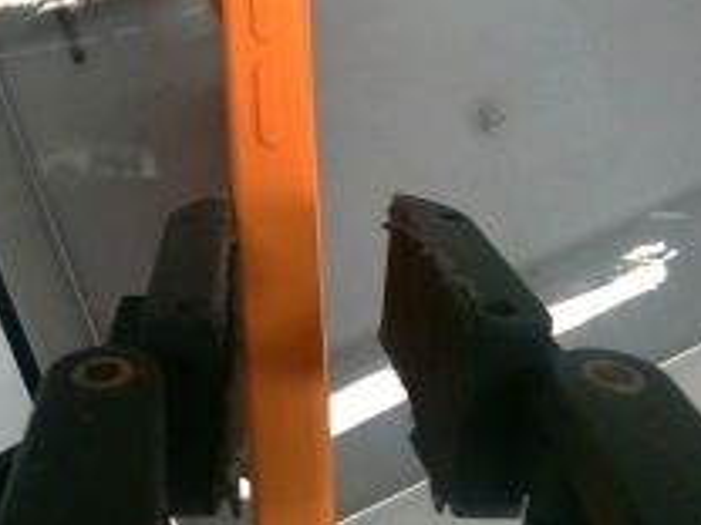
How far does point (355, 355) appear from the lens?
187 millimetres

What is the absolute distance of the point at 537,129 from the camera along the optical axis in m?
0.201

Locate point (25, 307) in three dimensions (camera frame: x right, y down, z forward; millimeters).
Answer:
(-74, 11, 158)

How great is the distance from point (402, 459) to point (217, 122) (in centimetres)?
9.7

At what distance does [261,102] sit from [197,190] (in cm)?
8.4

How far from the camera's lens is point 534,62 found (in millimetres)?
199

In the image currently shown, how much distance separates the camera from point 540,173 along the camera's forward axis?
202mm

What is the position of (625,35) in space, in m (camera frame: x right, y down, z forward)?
(0.075, -0.063, 0.209)

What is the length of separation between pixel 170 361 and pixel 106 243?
0.098 m

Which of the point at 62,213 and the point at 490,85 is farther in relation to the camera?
the point at 490,85

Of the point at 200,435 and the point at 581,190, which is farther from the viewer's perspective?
the point at 581,190

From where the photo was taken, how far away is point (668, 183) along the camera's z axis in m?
0.217

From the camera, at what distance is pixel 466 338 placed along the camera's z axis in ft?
0.256

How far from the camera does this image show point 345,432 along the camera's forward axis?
188 mm

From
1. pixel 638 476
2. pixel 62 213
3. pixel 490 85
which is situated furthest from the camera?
pixel 490 85

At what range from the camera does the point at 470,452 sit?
0.265ft

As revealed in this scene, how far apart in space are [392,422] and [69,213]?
0.314 ft

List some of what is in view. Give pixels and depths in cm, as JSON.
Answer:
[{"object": "orange phone case", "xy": [271, 227], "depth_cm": 9.3}]
